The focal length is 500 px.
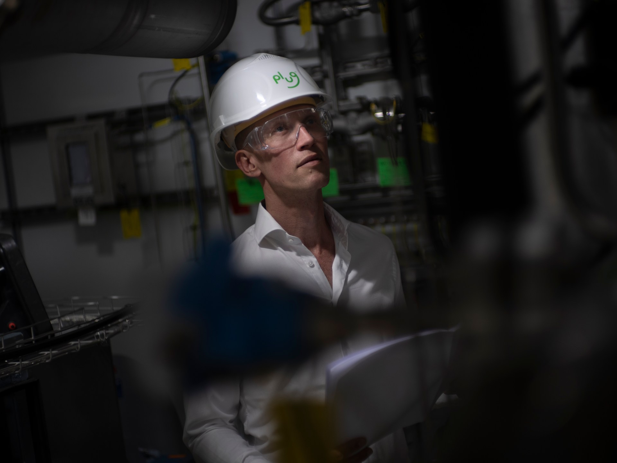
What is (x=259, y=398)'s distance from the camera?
64 centimetres

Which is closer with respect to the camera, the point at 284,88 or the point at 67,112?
the point at 284,88

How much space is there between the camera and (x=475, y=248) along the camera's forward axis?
0.30m

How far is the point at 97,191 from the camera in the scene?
2639 millimetres

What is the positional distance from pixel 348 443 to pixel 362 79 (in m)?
2.21

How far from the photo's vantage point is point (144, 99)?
275cm

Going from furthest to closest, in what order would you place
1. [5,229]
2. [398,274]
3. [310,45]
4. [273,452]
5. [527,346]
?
[5,229] → [310,45] → [398,274] → [273,452] → [527,346]

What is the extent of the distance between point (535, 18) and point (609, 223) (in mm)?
127

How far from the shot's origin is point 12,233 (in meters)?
2.99

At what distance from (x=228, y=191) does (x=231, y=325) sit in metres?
2.25

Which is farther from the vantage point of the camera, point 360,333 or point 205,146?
point 205,146

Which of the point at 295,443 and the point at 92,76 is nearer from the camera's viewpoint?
the point at 295,443

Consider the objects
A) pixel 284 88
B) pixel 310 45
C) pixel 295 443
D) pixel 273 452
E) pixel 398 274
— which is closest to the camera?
pixel 295 443

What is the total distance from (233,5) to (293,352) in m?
0.52

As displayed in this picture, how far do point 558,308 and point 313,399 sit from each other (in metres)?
0.22

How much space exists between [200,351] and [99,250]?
2776 mm

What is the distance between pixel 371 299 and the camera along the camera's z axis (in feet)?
3.58

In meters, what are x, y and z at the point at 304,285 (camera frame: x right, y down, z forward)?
(0.00, 0.06, 0.55)

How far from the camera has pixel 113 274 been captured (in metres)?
2.88

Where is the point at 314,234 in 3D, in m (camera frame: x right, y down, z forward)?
(0.01, 0.01, 1.21)

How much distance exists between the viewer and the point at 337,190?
221 centimetres

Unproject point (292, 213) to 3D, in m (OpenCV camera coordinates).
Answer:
(-0.04, -0.04, 1.17)

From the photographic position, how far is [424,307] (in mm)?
365
